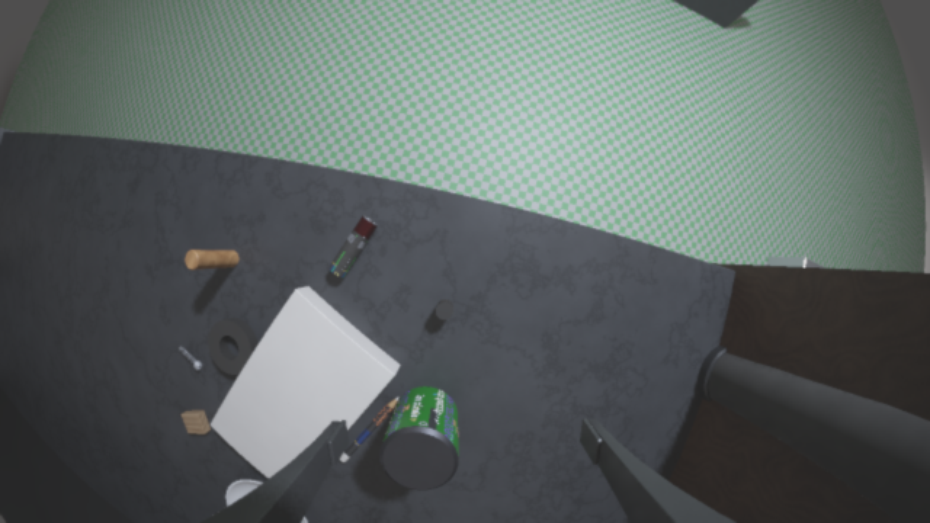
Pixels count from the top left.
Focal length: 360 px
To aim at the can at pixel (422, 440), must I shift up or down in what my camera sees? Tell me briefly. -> Down, toward the can at pixel (422, 440).
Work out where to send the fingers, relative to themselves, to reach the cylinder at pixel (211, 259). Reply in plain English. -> Should be 281 mm to the left, 63 mm up and 208 mm forward.
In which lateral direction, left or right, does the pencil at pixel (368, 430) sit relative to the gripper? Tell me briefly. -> Left, no doubt.
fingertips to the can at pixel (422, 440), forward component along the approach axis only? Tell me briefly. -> Around 161 mm to go.
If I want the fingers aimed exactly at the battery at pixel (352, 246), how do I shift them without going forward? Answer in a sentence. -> You'd go 120 mm to the left and 76 mm up.
